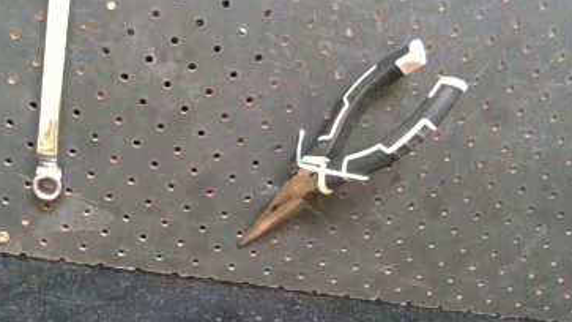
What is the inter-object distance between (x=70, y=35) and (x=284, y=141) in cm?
14.4

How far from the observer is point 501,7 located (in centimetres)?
34.0

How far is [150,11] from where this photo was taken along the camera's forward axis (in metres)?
0.29

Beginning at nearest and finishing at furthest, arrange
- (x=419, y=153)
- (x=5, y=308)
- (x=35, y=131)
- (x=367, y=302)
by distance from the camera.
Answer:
(x=5, y=308)
(x=35, y=131)
(x=419, y=153)
(x=367, y=302)

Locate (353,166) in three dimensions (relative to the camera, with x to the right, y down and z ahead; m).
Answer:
(0.040, 0.004, 0.324)

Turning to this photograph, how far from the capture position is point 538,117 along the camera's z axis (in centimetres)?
36.8

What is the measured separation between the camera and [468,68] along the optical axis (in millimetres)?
347

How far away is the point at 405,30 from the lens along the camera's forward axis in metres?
0.33

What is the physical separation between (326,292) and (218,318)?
0.301 feet

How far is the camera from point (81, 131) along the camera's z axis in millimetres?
302

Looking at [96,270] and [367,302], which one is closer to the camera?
[96,270]

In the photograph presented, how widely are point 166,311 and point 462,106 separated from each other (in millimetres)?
232

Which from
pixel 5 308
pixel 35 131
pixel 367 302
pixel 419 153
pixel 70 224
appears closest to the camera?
pixel 5 308

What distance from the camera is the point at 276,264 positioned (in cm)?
36.0

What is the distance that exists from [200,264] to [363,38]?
180mm

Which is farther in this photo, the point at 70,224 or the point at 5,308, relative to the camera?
the point at 70,224

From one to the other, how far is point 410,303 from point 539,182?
0.407ft

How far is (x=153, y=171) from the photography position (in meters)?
0.32

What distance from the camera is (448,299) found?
1.319 ft

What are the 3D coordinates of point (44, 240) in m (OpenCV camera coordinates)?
(-0.159, 0.052, 0.316)

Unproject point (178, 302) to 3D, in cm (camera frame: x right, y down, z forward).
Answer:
(-7.0, 9.2, 32.2)

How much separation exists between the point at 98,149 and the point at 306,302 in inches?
7.02

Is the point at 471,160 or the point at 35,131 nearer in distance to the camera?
the point at 35,131
